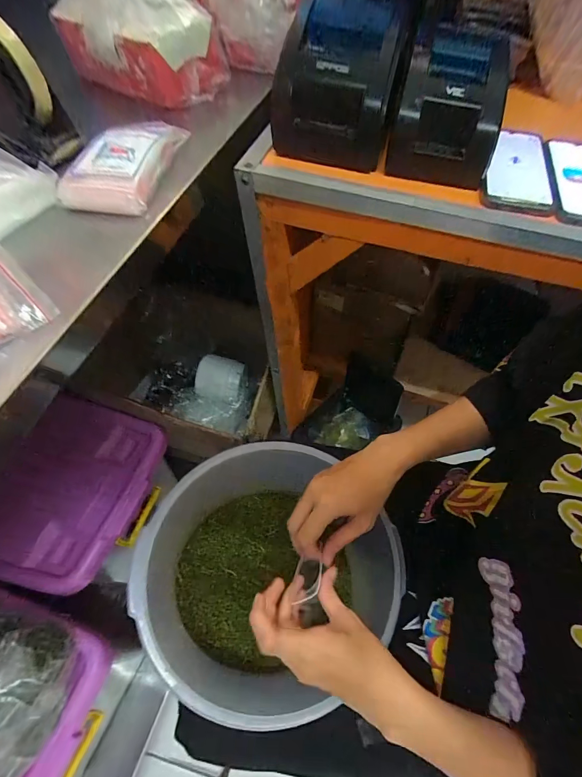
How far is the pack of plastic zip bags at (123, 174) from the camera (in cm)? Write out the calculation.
Endpoints: (58, 201), (190, 134)
Actual span ≈ 15.3 cm
Apparent span = √((190 − 58)² + (201 − 134)²) = 148 px
Focal length ≈ 350 px
Depth = focal length × actual span ÷ apparent span = 350 × 15.3 ÷ 148 = 36.2 cm
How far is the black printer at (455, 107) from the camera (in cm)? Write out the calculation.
Endpoints: (465, 29), (434, 184)
Actual span ≈ 17.5 cm
Apparent span = √((465 − 434)² + (184 − 29)²) = 158 px
Depth = focal length × actual span ÷ apparent span = 350 × 17.5 ÷ 158 = 38.8 cm
